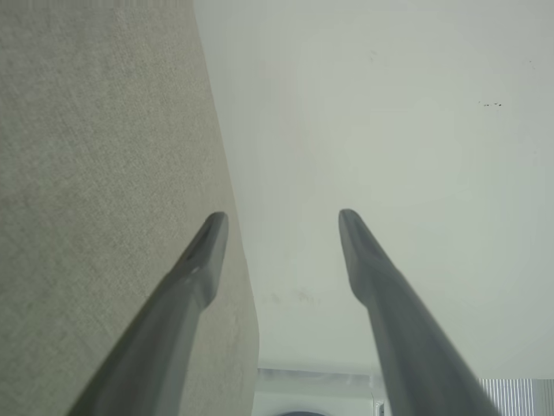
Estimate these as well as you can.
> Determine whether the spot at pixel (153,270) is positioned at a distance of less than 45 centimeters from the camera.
yes
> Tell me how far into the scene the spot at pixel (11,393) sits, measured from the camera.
about 13.0 centimeters
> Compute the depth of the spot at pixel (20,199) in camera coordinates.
about 13.0 centimeters
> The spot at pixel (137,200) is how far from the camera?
about 20.6 centimeters
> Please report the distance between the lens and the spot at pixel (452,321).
about 94.9 centimeters
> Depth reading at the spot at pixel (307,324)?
about 105.5 centimeters
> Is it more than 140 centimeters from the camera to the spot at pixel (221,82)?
no
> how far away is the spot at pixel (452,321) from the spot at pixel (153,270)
about 107.2 centimeters
